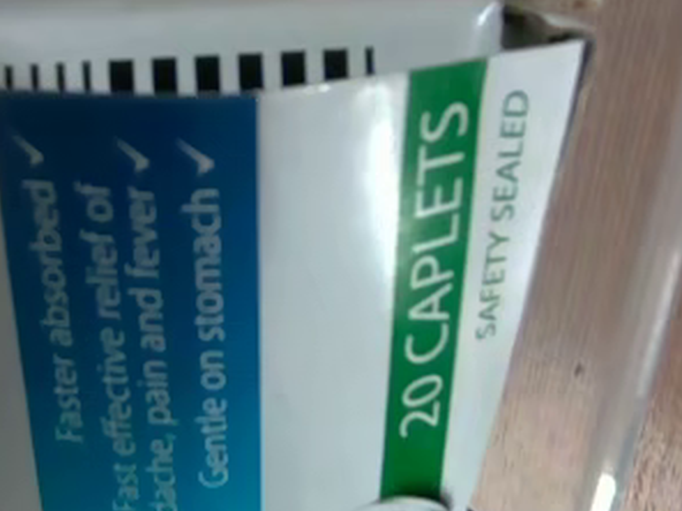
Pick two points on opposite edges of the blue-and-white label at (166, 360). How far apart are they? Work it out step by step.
Actual span ≈ 1.6 cm
Opposite edges: (24, 364), (257, 359)
Apparent span = √((257 − 24)² + (364 − 359)²) = 233 px
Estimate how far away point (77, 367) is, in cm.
5.1
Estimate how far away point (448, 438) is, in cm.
5.8
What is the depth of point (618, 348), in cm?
20.8
